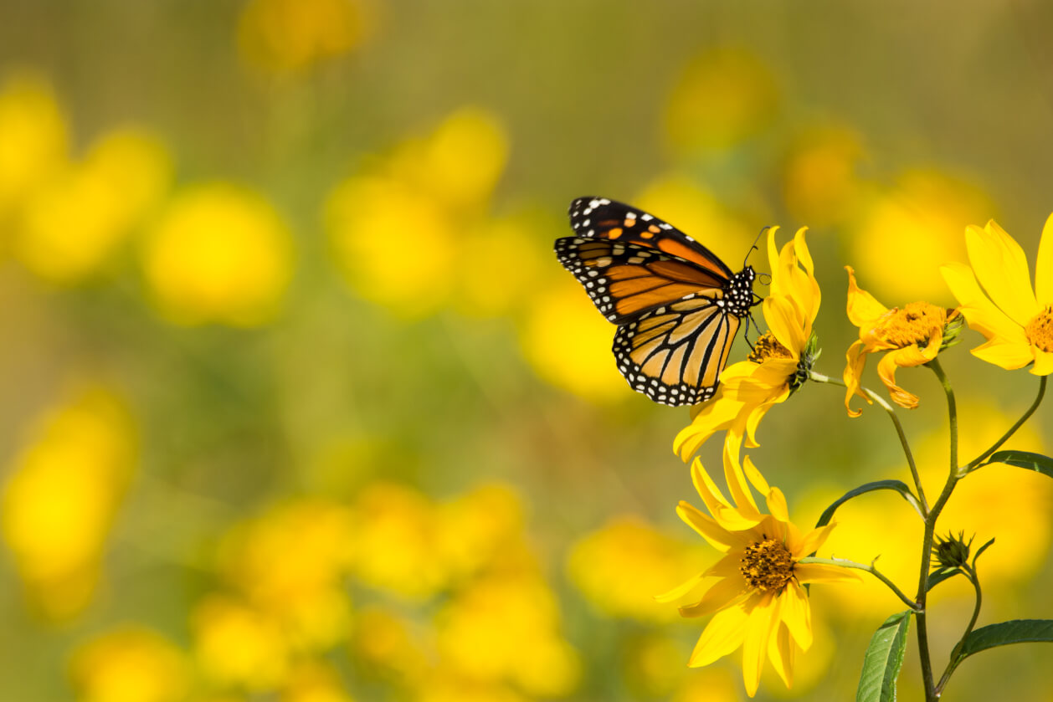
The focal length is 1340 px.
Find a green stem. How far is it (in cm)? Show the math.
Location: (898, 432)
Edges: (813, 371), (927, 513)
Size in pixels = sqrt((927 - 813)^2 + (513 - 371)^2) = 182 px
Physical size ≈ 4.0 cm
Distance = focal length * physical size / size in pixels = 1340 * 4.0 / 182 = 29.5 cm
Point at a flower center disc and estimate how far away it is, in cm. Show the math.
Location: (911, 325)
Edges: (875, 335), (946, 314)
Size in pixels = sqrt((946 - 875)^2 + (335 - 314)^2) = 74 px
Physical size ≈ 1.6 cm
Distance = focal length * physical size / size in pixels = 1340 * 1.6 / 74 = 29.0 cm
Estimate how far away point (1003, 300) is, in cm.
29.8
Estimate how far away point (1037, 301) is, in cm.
30.2
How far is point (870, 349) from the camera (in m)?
0.286
